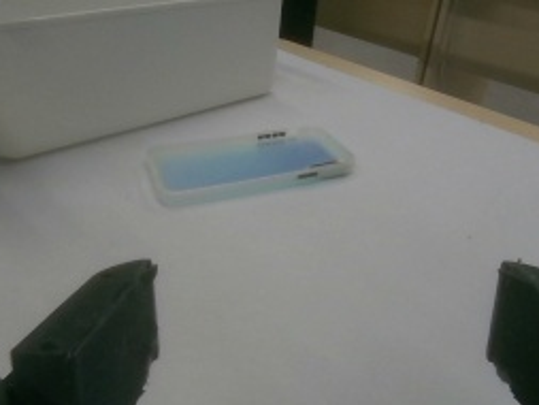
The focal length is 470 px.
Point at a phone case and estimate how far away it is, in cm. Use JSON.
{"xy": [241, 165], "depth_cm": 35.0}
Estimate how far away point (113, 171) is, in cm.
33.7
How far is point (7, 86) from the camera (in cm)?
30.8
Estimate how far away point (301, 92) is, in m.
0.47
